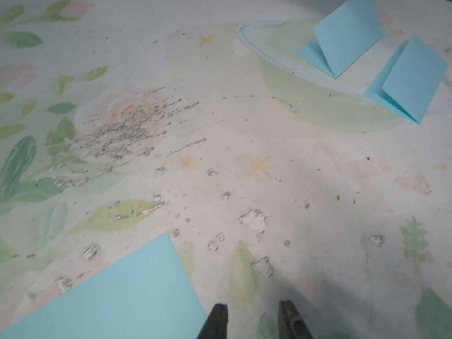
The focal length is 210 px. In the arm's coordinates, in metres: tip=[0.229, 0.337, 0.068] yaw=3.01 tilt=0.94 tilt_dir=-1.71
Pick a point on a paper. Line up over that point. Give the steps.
Paper: at (347, 33)
Where the gripper would land: (247, 309)
Error right in the picture ≈ 0.114 m
Error up in the picture ≈ 0.273 m
Picture right, in the arm's axes = (cos(yaw), sin(yaw)) = (cos(3.01), sin(3.01)) = (-0.991, 0.131)
Picture up, in the arm's axes = (-sin(yaw), cos(yaw)) = (-0.131, -0.991)
Move = error right × picture right + error up × picture up = 0.114 × (-0.991, 0.131) + 0.273 × (-0.131, -0.991) = (-0.149, -0.256) m
New position = tip + move = (0.229, 0.337) + (-0.149, -0.256) = (0.080, 0.081) m
Distance to move = √((-0.149)² + (-0.256)²) = 0.296 m
Lined up before the move (within 0.02 m)? 0.296 ≥ 0.02, so no
